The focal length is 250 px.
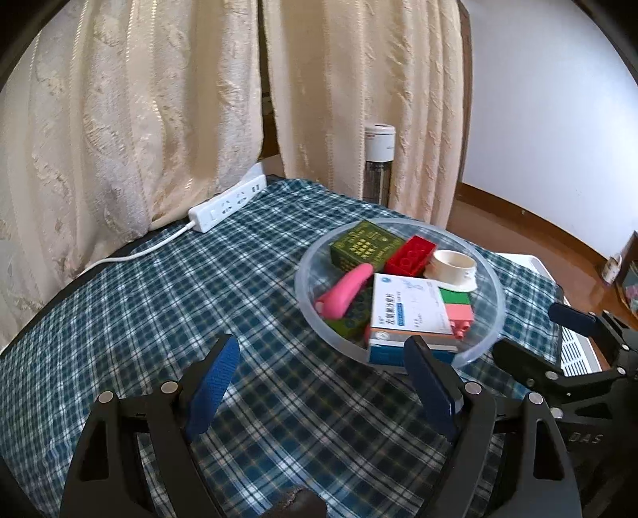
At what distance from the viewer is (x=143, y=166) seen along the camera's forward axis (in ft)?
1.010

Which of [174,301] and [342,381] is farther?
[174,301]

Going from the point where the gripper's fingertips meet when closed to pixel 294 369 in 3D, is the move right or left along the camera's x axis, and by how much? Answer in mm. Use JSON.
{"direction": "left", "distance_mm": 23}

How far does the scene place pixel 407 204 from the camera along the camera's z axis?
3.688ft

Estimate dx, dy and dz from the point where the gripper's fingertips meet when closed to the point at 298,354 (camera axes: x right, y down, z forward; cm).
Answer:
(-2.0, 4.2, 8.3)

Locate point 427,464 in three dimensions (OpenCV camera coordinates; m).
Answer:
(0.080, 0.144, 0.128)

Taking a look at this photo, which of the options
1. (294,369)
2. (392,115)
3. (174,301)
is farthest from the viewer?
(392,115)

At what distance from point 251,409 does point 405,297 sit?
0.159m

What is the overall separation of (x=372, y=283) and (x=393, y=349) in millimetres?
106

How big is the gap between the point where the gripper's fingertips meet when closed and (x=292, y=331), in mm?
110

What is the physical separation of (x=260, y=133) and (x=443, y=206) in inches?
48.74

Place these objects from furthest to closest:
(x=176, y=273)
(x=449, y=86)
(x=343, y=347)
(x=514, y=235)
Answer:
(x=514, y=235), (x=449, y=86), (x=176, y=273), (x=343, y=347)

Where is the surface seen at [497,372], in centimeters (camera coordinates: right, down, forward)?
(16.7, 9.7, 17.3)

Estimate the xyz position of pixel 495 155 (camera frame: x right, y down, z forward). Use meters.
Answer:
(1.648, -1.086, 1.691)

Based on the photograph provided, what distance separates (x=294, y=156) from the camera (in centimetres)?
56.9

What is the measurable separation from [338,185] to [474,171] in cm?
212.8

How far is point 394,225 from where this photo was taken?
1.057 ft

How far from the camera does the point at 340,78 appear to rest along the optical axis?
1.376 ft

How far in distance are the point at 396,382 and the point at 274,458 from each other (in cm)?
11.7

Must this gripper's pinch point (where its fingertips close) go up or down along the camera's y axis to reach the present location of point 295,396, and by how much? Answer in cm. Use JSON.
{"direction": "down", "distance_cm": 6.9}

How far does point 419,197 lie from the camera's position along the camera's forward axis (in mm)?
1179

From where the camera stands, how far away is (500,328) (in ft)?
0.576

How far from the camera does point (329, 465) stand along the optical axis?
0.449 feet

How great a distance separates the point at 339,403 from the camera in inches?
6.93

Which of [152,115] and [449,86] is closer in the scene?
[152,115]

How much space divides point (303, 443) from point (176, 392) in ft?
0.415

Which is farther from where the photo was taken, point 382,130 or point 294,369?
point 382,130
